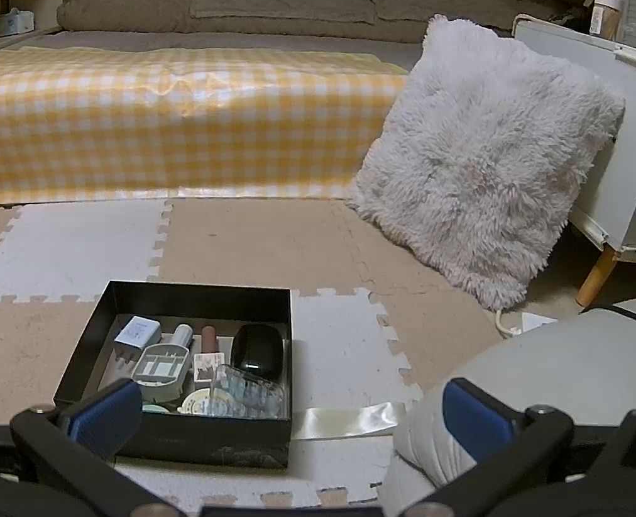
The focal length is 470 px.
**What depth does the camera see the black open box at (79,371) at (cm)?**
~38 centimeters

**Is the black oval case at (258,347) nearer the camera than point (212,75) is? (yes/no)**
Yes

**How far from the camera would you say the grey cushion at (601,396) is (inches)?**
~11 inches

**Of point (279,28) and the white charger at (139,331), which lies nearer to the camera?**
The white charger at (139,331)

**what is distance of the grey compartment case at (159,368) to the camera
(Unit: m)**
~0.43 meters

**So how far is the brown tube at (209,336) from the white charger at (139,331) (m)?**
~0.08 meters

